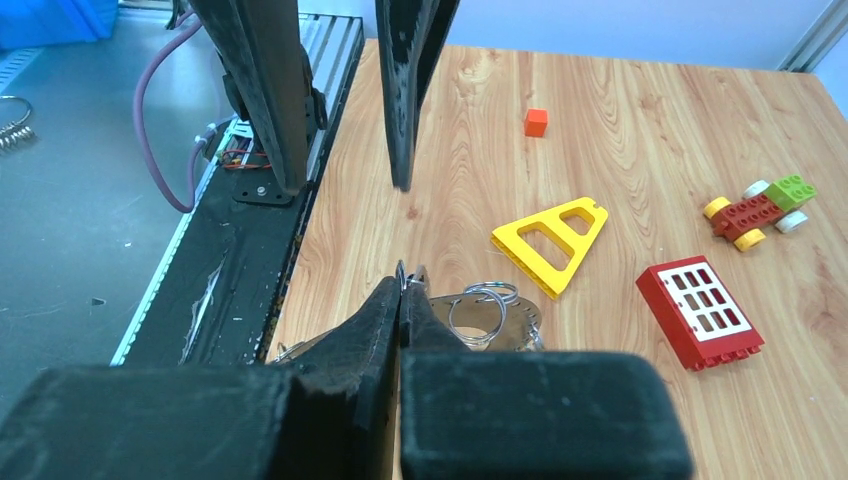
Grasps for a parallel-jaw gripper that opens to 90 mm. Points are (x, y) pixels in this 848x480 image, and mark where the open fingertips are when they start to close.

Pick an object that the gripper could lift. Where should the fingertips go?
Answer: [[737, 196], [775, 232]]

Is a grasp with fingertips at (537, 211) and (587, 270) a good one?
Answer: Yes

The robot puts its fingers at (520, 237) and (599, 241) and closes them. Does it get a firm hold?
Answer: No

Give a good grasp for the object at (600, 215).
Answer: [[529, 212], [591, 265]]

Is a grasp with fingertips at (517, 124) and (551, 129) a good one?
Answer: Yes

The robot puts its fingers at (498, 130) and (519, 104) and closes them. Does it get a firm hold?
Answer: No

